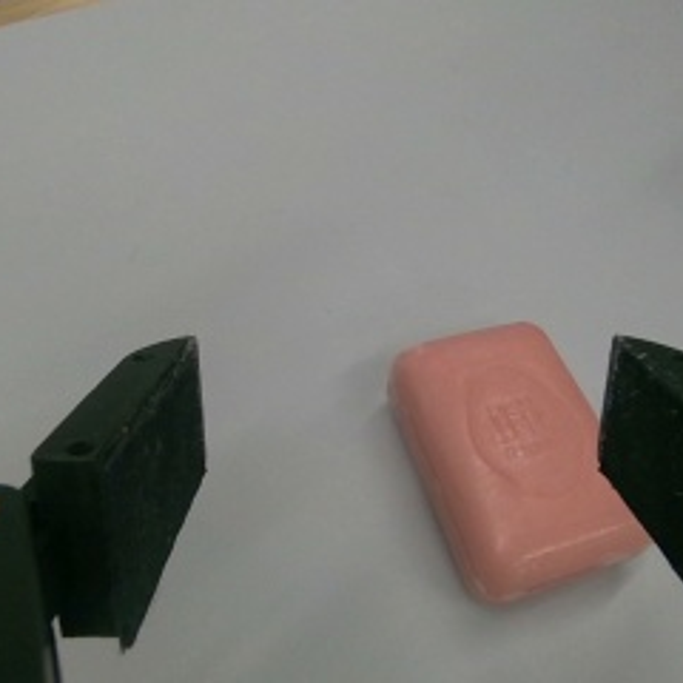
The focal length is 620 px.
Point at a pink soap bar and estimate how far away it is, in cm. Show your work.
Position in the image: (490, 408)
Opposite edges: (461, 336), (564, 580)
Size in pixels = sqrt((564 - 461)^2 + (580 - 336)^2) = 265 px
Actual size ≈ 7.5 cm
Distance = focal length * actual size / size in pixels = 620 * 7.5 / 265 = 17.5 cm
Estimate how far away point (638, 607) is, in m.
0.175
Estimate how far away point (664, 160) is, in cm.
30.0
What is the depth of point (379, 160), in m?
0.285
